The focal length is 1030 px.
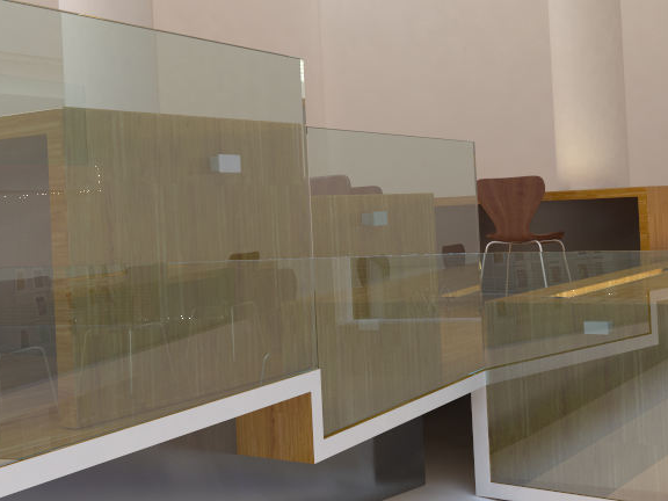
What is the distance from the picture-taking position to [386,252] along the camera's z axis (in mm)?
2889

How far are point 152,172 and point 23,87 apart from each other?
0.36 metres

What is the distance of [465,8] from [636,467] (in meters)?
5.81

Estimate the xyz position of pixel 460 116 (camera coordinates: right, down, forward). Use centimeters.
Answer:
(105, -110, 843)

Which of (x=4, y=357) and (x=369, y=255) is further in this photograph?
(x=369, y=255)

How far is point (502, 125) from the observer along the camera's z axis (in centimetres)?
822

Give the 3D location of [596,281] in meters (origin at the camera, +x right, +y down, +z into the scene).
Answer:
(0.82, 0.09, 3.21)

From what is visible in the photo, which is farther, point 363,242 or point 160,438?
point 363,242

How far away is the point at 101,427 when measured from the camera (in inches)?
74.2

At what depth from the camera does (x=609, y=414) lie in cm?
321

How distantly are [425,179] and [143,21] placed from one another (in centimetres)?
209

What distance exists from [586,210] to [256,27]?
3.57 meters

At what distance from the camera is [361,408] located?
2741 mm

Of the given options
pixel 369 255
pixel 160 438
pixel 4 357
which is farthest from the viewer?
pixel 369 255

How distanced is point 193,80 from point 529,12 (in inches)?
250

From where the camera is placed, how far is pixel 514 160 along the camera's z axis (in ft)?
26.9

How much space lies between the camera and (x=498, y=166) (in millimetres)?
8265

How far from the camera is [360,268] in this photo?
2.75 m

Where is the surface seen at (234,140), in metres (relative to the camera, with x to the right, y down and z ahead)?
(-0.22, -0.24, 2.27)

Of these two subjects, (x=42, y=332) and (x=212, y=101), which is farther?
(x=212, y=101)

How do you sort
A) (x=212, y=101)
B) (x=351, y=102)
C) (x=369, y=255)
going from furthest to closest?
(x=351, y=102), (x=369, y=255), (x=212, y=101)

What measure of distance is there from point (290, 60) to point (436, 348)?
1105mm

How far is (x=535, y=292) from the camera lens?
132 inches
